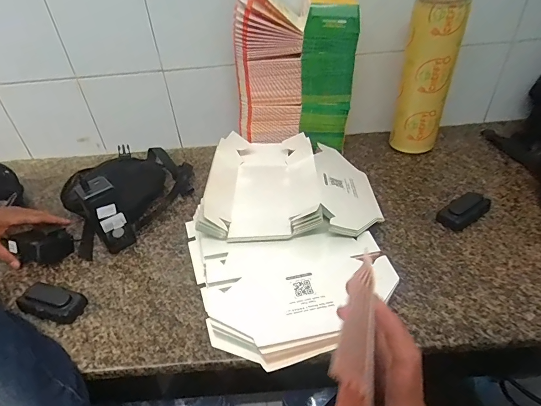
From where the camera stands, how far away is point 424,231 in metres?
0.65

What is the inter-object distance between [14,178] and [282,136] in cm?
61.3

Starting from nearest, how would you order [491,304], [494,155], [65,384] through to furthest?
1. [65,384]
2. [491,304]
3. [494,155]

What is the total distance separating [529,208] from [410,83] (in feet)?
1.15

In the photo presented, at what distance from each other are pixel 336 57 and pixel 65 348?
68.9 cm

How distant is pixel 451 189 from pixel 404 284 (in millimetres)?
300

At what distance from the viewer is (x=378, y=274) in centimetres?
55.0

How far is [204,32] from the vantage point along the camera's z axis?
0.78 m

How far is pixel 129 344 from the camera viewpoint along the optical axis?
49.6cm

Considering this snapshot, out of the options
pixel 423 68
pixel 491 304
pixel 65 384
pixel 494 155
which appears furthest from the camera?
pixel 494 155

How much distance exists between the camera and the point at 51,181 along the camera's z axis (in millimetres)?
854

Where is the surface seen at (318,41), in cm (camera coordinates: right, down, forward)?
(9.3, -31.2, 70.2)

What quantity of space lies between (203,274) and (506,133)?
871mm

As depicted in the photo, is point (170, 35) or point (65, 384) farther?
point (170, 35)

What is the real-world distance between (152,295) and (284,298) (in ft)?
0.72

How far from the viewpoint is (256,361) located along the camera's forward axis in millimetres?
470

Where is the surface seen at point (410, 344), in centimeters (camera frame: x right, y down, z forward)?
(9.9, 10.0, 24.4)

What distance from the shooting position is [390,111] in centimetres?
90.9

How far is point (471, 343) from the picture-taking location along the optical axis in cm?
47.4

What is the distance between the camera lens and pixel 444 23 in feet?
2.27

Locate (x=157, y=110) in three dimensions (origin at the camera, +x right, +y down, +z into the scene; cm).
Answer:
(-28.4, -23.1, 89.3)

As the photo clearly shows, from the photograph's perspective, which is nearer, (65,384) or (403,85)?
(65,384)
